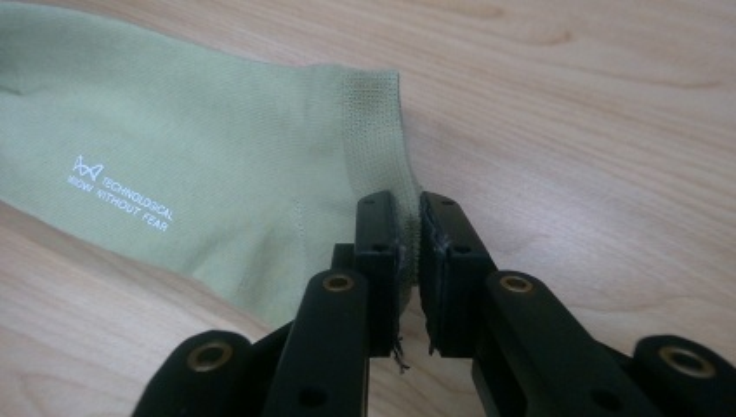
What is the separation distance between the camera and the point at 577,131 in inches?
6.30

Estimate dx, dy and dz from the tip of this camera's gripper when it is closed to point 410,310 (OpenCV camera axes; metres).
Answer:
(0.007, 0.030, 0.022)

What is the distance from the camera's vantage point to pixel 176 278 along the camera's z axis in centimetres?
14.6

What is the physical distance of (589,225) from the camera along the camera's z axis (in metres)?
0.15

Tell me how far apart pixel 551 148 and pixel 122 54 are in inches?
6.51

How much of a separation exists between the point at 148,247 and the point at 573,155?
163 millimetres

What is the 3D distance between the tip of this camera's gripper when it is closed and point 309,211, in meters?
0.03

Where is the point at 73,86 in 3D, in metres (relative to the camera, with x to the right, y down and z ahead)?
(-0.100, -0.042, 0.128)

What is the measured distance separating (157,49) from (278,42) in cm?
6.3

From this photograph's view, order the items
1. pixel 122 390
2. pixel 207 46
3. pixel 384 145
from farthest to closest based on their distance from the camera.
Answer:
pixel 207 46
pixel 122 390
pixel 384 145

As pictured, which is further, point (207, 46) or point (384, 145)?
point (207, 46)

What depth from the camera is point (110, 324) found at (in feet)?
0.46

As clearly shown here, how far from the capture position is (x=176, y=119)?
123 millimetres

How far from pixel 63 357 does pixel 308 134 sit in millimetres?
124

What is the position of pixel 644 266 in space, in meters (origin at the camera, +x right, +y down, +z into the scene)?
(0.106, 0.022, 0.144)

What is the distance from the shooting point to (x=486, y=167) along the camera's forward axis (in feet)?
0.51

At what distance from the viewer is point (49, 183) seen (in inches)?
4.58

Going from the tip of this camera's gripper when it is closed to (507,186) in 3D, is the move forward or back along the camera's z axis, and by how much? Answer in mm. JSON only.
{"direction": "forward", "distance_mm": 42}

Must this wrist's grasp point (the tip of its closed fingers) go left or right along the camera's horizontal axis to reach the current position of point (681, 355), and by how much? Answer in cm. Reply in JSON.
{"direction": "right", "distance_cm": 3.7}

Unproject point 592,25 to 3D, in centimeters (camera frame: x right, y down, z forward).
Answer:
(10.5, -8.5, 17.5)

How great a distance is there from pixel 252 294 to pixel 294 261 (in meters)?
0.02

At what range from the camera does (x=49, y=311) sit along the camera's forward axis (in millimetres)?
143

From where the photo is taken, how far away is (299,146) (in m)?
0.12

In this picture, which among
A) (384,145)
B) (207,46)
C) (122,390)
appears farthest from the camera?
(207,46)

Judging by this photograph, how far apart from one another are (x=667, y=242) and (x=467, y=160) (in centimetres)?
8.3

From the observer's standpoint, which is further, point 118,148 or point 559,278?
point 559,278
